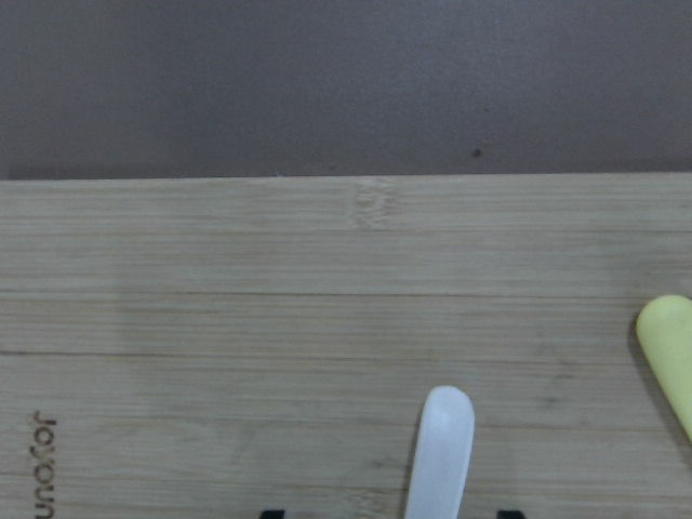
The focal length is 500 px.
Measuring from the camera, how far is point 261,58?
196 mm

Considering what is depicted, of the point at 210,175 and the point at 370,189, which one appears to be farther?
the point at 210,175

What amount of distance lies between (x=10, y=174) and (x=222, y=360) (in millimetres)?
118

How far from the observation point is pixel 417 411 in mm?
175

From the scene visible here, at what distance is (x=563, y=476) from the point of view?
17.1 centimetres

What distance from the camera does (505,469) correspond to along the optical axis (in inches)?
6.78

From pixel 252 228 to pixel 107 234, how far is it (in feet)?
0.178

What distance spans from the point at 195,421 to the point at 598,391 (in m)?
0.141

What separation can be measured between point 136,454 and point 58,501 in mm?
35

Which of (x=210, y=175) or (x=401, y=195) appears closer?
(x=401, y=195)

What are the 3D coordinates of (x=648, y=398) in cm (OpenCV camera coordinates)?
(10.1, 4.7, 16.8)

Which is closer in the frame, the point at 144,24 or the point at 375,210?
the point at 375,210

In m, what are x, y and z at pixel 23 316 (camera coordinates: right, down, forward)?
(-0.121, 0.022, 0.186)

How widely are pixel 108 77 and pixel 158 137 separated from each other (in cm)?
3.2

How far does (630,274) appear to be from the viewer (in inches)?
6.66

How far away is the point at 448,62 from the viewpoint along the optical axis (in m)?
0.188

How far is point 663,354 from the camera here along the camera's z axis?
0.159 meters

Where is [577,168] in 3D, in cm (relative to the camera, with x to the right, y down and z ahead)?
(8.4, -3.3, 18.2)

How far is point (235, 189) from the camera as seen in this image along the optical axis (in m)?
0.181

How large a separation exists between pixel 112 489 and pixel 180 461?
28 mm

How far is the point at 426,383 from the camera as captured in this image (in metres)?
0.175
